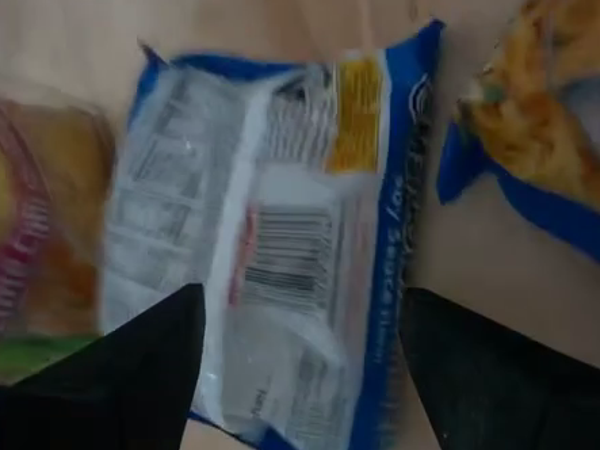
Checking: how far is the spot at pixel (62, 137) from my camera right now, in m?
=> The spot at pixel (62, 137) sits about 0.209 metres away.
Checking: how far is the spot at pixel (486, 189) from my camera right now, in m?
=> The spot at pixel (486, 189) sits about 0.132 metres away.
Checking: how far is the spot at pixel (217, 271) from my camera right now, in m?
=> The spot at pixel (217, 271) sits about 0.134 metres away.
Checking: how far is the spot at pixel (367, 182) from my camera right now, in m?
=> The spot at pixel (367, 182) sits about 0.124 metres away.
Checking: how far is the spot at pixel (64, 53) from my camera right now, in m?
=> The spot at pixel (64, 53) sits about 0.257 metres away.
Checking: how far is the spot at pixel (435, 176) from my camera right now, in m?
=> The spot at pixel (435, 176) sits about 0.140 metres away.
